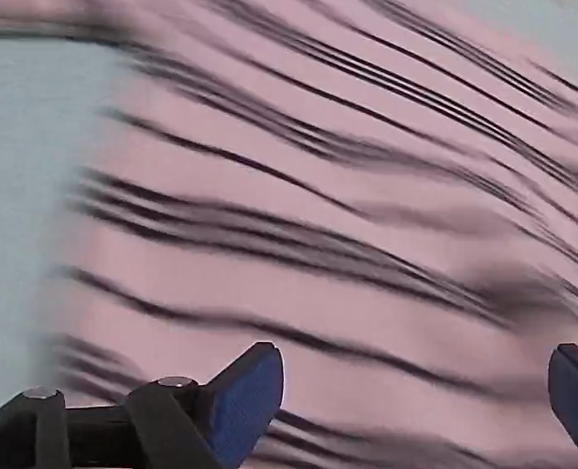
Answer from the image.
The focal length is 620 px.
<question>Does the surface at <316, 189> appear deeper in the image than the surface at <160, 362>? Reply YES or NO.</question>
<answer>YES</answer>
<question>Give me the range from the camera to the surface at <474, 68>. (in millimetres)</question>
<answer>443 mm</answer>
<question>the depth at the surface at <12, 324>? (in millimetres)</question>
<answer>231 mm</answer>
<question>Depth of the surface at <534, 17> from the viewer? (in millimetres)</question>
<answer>588 mm</answer>
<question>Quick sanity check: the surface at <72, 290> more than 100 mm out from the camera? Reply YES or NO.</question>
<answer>YES</answer>
